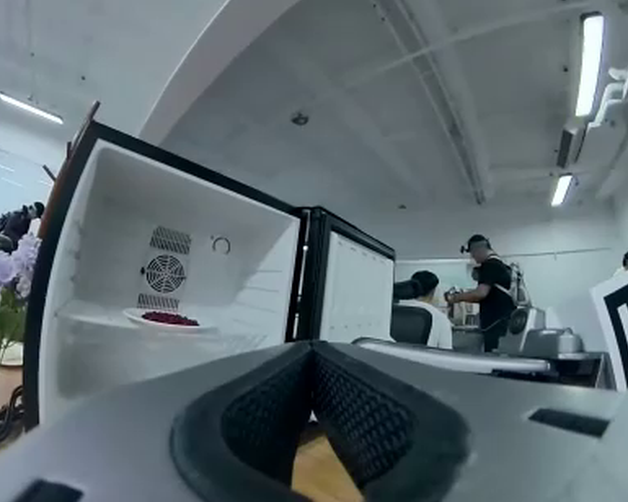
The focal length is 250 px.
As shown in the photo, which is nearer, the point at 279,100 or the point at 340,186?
the point at 279,100

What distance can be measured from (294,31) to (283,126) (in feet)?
4.681

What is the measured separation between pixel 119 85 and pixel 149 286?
3.710m

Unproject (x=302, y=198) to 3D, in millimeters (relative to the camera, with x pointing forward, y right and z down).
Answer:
(5100, -239, -1123)

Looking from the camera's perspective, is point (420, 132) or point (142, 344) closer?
point (142, 344)

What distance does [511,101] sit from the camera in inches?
90.27

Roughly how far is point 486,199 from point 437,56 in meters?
4.195

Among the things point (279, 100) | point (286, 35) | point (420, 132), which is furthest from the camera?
point (420, 132)

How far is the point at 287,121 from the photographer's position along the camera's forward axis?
3101 millimetres

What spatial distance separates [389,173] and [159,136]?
3743 millimetres

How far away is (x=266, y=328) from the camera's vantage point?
0.476 meters

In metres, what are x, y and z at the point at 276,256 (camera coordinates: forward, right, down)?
(0.498, -0.076, 0.012)

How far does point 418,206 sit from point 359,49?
4087mm

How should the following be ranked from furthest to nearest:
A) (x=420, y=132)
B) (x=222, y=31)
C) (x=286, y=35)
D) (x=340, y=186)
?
1. (x=340, y=186)
2. (x=420, y=132)
3. (x=286, y=35)
4. (x=222, y=31)

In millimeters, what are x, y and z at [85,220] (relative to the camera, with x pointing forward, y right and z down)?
(312, -375, -41)

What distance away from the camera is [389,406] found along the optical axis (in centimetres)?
6.8

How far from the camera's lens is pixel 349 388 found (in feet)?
0.278

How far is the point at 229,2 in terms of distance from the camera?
67.6 centimetres

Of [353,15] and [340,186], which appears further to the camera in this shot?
[340,186]

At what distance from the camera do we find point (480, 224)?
5.096 m

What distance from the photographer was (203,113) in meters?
2.906

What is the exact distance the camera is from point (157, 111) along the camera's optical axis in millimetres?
1360
